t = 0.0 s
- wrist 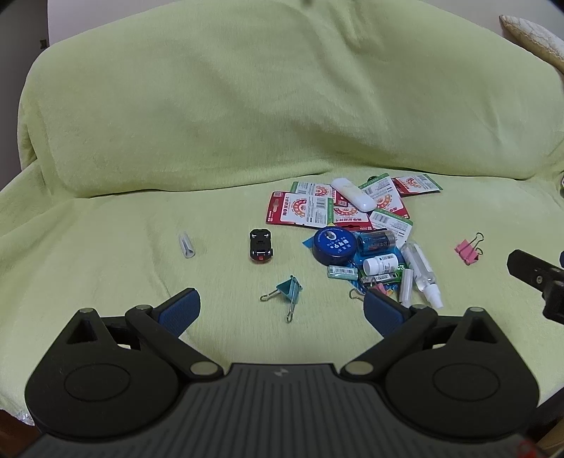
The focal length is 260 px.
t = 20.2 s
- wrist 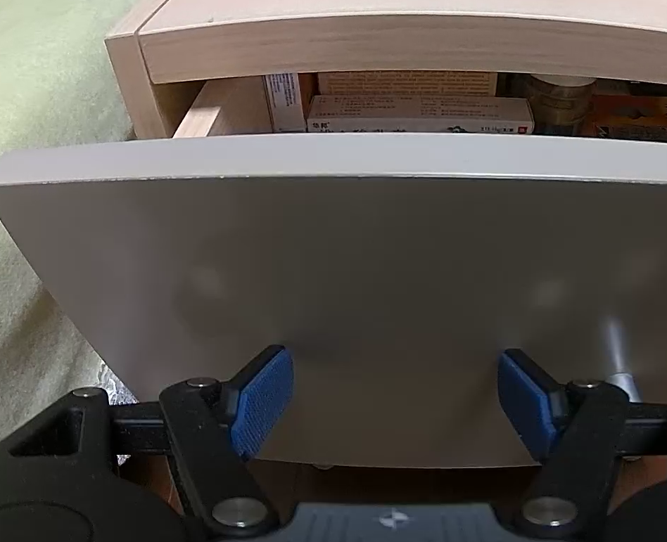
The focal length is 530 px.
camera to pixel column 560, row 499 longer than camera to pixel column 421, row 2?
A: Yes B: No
B
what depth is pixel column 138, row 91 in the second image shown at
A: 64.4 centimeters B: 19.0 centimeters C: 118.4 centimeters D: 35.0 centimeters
B
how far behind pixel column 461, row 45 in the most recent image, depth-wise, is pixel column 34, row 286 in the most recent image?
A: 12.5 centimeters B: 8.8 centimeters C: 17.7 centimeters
C
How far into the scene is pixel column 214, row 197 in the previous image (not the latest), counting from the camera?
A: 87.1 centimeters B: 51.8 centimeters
B
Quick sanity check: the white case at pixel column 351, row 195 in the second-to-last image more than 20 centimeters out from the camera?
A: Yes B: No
A
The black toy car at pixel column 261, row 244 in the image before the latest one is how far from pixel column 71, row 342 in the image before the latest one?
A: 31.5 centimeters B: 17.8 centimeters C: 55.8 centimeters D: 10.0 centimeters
A
